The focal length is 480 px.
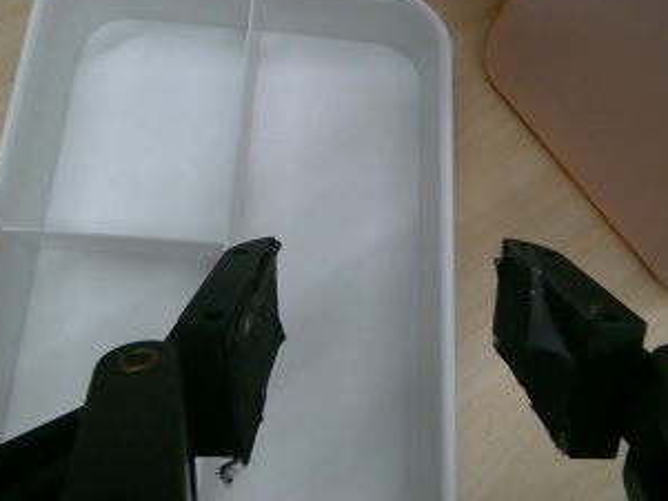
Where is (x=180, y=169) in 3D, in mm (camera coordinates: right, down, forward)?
(-63, -33, 201)

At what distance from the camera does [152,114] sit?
0.205 meters

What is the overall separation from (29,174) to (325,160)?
11.2cm

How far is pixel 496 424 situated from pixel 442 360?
47mm

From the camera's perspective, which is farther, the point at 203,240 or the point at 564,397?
the point at 203,240

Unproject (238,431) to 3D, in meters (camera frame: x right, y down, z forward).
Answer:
(-0.015, 0.028, 0.075)

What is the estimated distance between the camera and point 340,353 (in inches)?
7.38

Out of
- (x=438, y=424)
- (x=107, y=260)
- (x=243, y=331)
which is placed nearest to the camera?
(x=243, y=331)

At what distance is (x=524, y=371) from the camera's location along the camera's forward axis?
3.63 inches

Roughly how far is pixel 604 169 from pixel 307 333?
5.27 inches

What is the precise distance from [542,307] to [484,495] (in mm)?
126

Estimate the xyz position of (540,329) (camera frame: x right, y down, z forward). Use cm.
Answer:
(3.8, 1.4, 8.7)

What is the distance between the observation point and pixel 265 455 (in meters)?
0.177

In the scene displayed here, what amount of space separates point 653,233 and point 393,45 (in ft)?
0.443

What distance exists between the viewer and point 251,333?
0.082 metres

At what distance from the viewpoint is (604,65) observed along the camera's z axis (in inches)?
6.28

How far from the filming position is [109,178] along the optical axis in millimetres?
198

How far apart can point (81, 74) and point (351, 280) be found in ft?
0.475

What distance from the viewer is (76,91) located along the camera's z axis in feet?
0.675

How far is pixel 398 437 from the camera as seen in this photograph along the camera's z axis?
7.15 inches

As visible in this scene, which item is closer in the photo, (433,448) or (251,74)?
(433,448)

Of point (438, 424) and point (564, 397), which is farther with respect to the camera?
point (438, 424)

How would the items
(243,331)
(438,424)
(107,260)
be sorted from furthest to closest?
(107,260)
(438,424)
(243,331)
